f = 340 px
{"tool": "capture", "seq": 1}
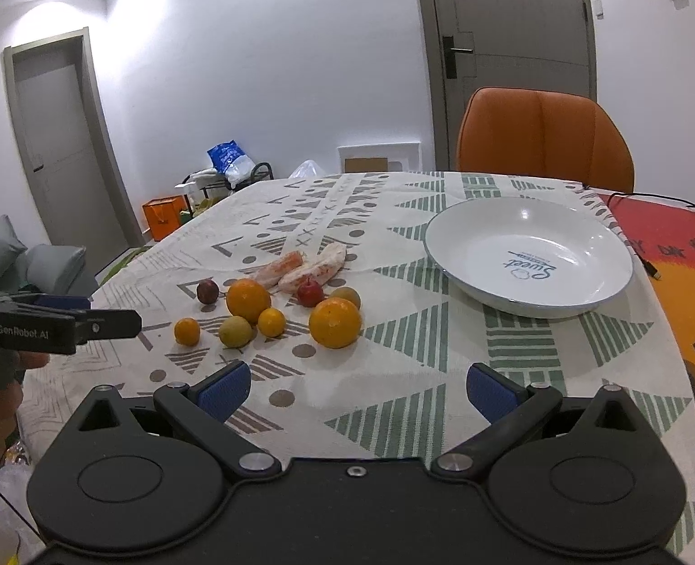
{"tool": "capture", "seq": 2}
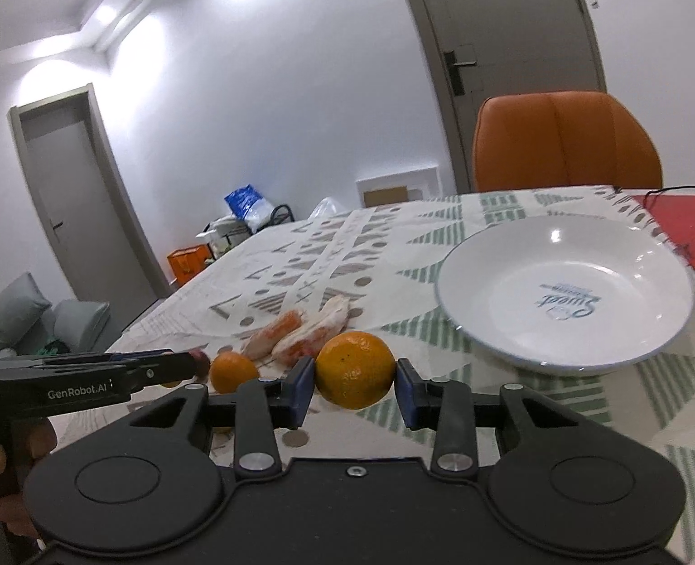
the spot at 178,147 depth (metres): 2.09
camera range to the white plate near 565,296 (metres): 0.23
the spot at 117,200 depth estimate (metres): 2.25
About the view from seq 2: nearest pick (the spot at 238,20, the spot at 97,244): spot at 238,20
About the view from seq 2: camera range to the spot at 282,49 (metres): 1.53
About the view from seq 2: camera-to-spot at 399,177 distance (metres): 1.70
